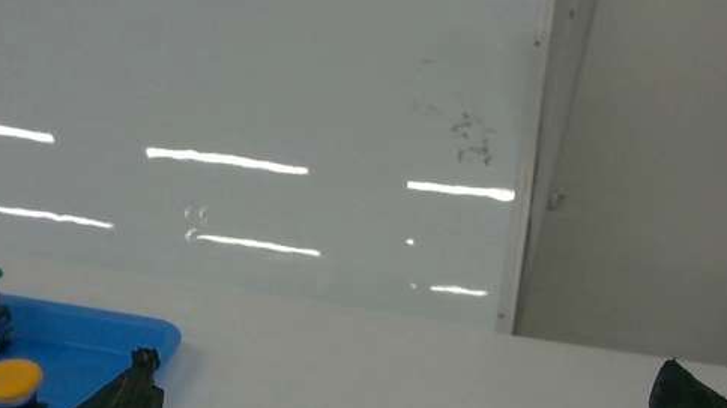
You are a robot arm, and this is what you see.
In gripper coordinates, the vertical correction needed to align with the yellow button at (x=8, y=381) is 7.6 in down.
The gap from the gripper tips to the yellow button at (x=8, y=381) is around 14.3 in.
